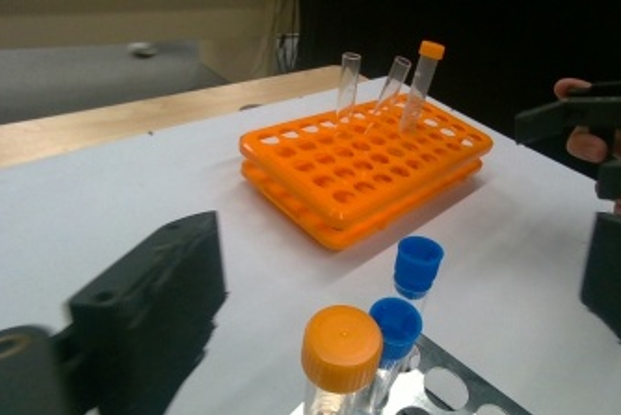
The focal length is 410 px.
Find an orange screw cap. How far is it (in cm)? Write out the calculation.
Pixel: (343, 337)
Edge pixels: (334, 392), (348, 306)
Apparent span = sqrt((348 - 334)^2 + (392 - 306)^2) = 87 px
True span: about 2.2 cm
Distance = focal length * true span / apparent span = 410 * 2.2 / 87 = 10.4 cm
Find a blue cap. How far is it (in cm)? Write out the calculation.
Pixel: (419, 255)
Edge pixels: (413, 296), (423, 237)
Apparent span = sqrt((423 - 413)^2 + (296 - 237)^2) = 60 px
True span: about 2.2 cm
Distance = focal length * true span / apparent span = 410 * 2.2 / 60 = 15.0 cm
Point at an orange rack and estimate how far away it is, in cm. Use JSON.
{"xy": [344, 174], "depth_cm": 32.4}
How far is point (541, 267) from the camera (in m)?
0.361
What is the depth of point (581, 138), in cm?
31.5
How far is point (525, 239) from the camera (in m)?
0.387
